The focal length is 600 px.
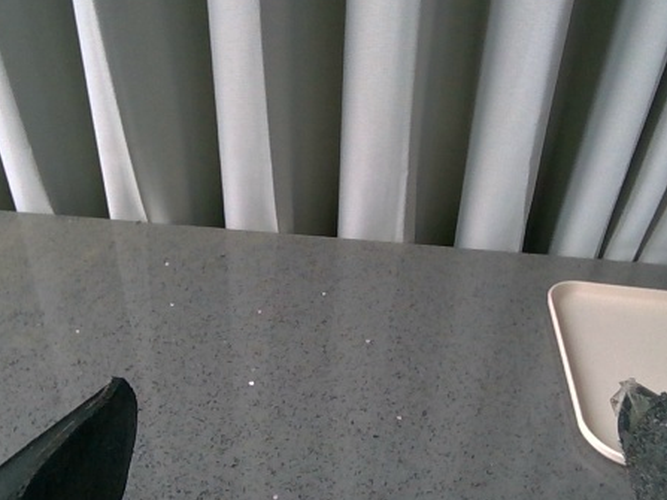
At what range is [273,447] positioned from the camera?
40.1 centimetres

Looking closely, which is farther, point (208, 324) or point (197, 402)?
point (208, 324)

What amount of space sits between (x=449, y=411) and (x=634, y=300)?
0.26 metres

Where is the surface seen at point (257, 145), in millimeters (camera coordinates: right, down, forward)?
(-78, -107, 615)

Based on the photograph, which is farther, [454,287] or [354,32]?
[454,287]

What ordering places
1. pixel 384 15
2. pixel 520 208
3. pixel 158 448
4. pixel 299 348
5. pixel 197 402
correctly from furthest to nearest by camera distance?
pixel 520 208 > pixel 384 15 > pixel 299 348 > pixel 197 402 > pixel 158 448

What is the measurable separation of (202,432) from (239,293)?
0.18 m

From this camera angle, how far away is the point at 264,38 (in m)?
0.55

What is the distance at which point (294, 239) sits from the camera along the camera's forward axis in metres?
0.68

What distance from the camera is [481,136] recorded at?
60.8cm

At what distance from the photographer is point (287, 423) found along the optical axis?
421 millimetres

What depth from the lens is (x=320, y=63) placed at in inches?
23.82

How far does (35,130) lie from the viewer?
63.5 cm

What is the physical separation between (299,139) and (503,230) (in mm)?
241

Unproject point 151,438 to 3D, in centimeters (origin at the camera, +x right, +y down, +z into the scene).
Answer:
(-12.6, 13.0, 40.4)

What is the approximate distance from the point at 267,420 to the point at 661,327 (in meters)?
0.37

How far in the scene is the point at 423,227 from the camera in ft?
2.21

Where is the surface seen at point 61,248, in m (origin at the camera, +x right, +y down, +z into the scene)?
(-0.297, -0.002, 0.643)

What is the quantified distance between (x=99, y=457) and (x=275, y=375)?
39.0 centimetres

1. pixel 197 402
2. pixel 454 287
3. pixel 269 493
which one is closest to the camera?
pixel 269 493

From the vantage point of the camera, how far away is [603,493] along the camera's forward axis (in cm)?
37.7

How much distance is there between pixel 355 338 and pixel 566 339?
185 millimetres

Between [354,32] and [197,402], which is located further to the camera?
[354,32]
